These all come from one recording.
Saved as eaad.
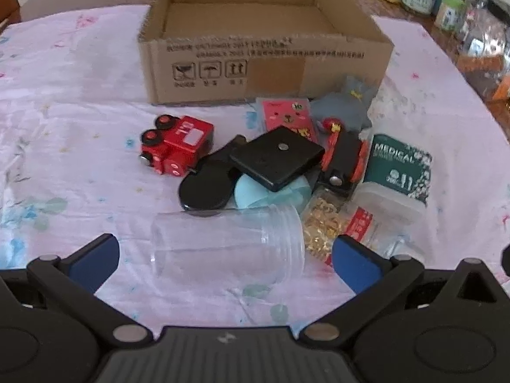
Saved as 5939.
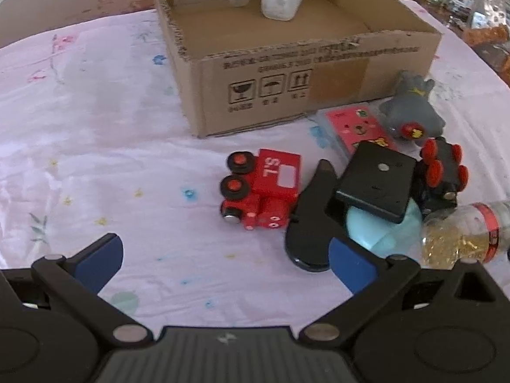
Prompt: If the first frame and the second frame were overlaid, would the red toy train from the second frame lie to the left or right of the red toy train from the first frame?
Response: right

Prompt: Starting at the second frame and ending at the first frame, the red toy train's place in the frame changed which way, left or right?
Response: left

